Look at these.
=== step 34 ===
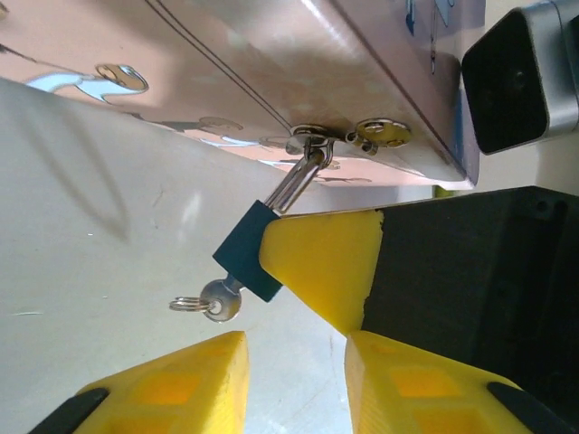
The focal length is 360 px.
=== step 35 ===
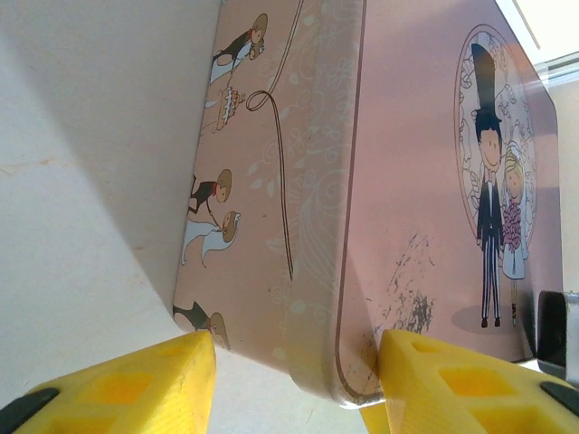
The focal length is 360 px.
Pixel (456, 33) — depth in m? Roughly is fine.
0.14 meters

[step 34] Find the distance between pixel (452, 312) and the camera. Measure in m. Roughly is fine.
0.08 meters

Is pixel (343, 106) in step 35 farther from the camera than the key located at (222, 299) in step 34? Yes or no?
No

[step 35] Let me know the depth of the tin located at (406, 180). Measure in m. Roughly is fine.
0.11 meters

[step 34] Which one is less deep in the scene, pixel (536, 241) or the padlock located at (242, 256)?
Pixel (536, 241)

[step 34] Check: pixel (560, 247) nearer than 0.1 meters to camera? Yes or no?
Yes

